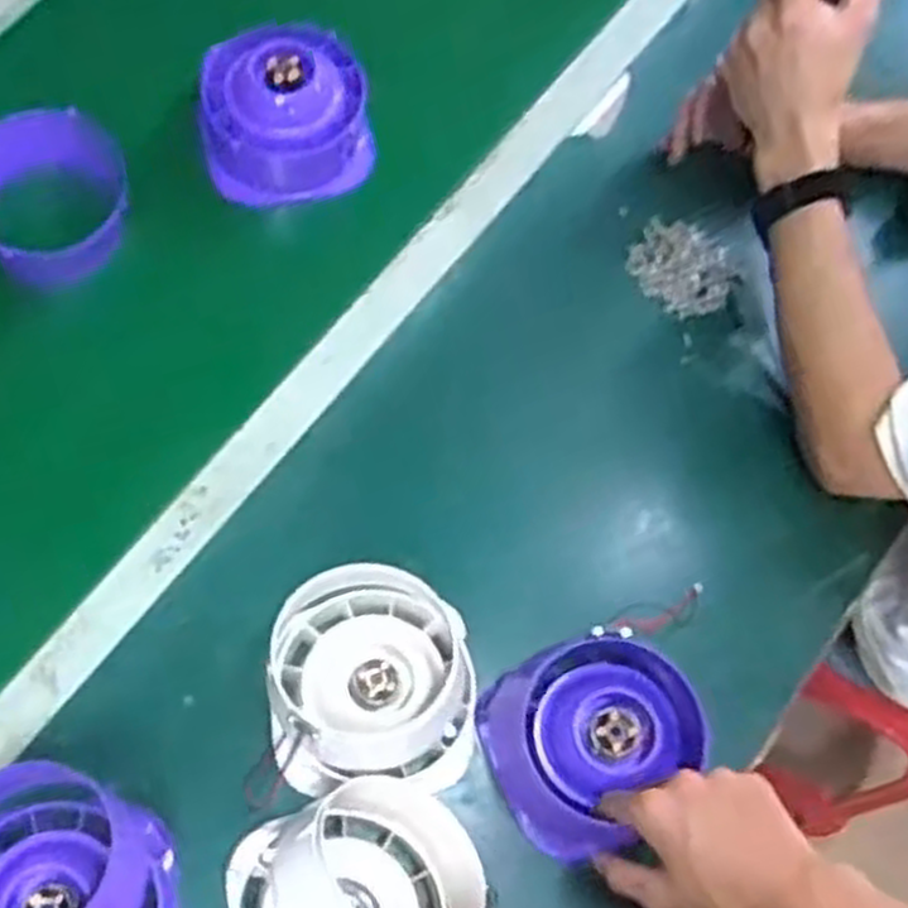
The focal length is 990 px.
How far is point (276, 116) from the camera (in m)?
0.762
